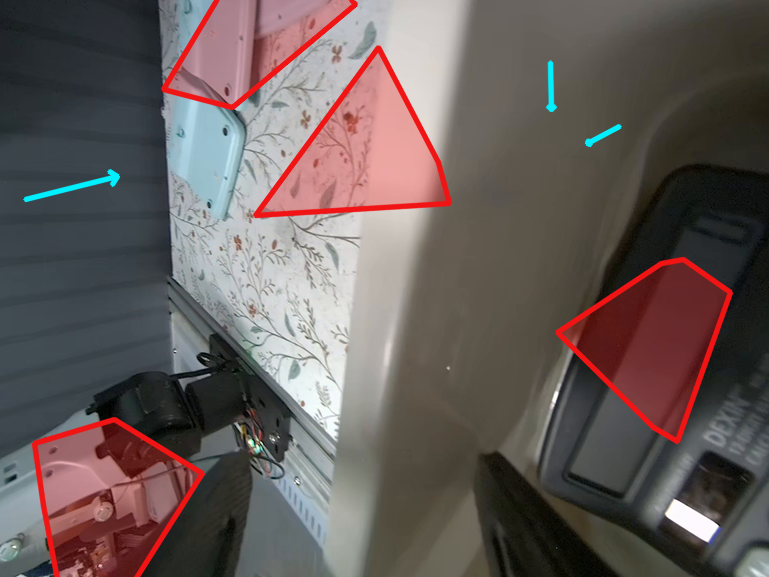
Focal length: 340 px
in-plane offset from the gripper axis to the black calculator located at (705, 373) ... 4 in to the right and 1 in up
